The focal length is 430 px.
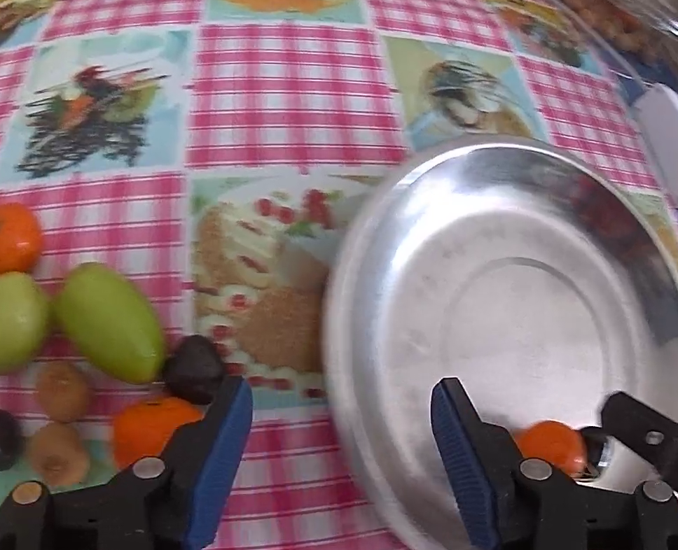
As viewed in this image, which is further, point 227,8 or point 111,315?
point 227,8

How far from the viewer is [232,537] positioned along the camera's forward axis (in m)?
0.151

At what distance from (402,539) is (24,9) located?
0.435m

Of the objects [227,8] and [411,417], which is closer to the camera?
[411,417]

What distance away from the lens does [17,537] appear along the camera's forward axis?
49 mm

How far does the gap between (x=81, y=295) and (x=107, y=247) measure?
0.048 meters

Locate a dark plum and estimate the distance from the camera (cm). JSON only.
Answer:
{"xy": [189, 371], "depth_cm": 15.6}

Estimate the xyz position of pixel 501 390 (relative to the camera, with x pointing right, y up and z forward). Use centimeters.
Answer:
(8.2, -5.8, 20.0)

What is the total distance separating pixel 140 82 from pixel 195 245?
0.120 m

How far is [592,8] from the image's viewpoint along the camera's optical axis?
36.8cm

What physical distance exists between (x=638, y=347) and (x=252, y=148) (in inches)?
10.33

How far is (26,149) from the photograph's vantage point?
194mm

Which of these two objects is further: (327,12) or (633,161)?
(633,161)

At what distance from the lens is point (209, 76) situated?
23.3 cm

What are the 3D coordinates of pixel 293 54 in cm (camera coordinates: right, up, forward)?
(-3.0, 14.4, 25.3)

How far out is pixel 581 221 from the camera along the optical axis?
240mm

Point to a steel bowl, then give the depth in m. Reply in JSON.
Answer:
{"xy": [527, 214], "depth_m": 0.241}

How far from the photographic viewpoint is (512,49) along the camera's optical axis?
306 mm

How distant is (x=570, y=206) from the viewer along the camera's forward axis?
0.239 m
